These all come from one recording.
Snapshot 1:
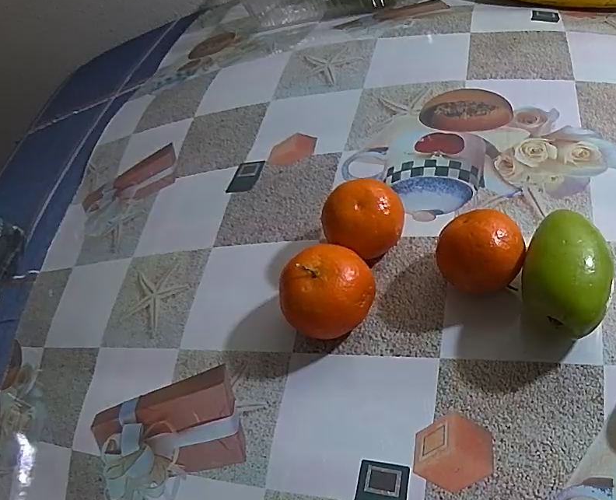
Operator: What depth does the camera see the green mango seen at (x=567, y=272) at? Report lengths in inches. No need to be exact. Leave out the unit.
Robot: 6
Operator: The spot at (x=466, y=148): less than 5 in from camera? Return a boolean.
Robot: false
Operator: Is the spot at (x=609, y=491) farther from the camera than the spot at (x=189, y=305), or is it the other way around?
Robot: spot at (x=189, y=305)
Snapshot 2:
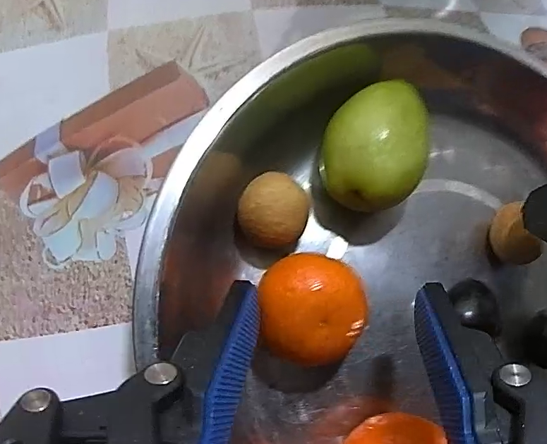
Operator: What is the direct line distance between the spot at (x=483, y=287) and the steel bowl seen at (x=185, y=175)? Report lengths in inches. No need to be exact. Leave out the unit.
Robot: 4
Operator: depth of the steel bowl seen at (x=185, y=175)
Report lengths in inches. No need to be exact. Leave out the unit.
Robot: 5
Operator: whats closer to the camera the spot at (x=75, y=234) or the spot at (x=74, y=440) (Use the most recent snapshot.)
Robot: spot at (x=74, y=440)
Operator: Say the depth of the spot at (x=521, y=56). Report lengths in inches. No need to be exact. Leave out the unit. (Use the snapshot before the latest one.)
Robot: 11
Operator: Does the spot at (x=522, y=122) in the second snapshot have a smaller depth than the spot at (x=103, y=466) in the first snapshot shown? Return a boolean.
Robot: true
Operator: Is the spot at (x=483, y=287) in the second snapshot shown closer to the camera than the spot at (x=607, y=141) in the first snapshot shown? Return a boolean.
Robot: true
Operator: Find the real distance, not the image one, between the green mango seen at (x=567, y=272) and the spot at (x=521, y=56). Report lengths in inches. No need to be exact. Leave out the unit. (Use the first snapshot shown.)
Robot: 8
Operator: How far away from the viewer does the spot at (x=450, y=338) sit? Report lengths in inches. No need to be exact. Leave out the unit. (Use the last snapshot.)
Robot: 3
